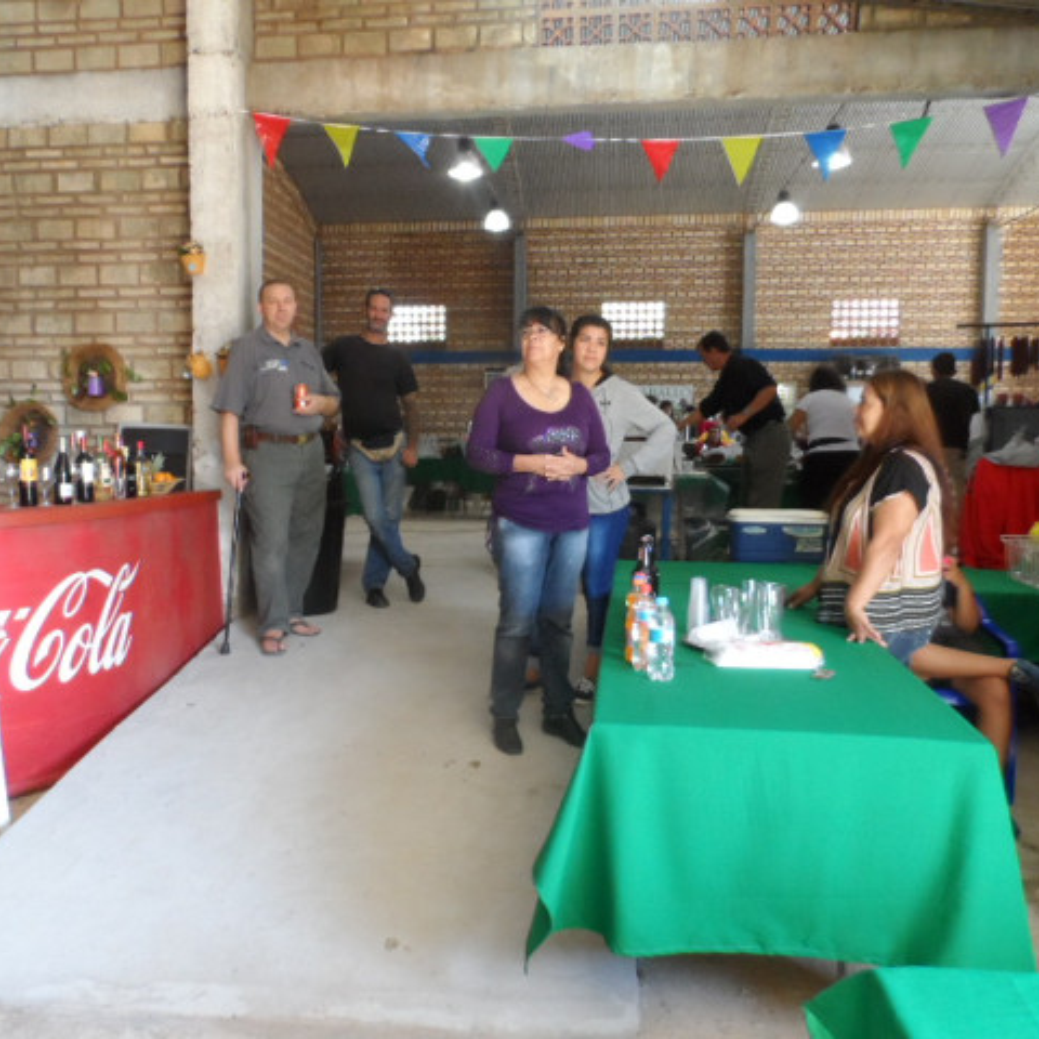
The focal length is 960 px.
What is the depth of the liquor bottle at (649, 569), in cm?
334.8
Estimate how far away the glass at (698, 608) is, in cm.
315.5
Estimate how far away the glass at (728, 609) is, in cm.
313.7
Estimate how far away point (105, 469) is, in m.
4.16
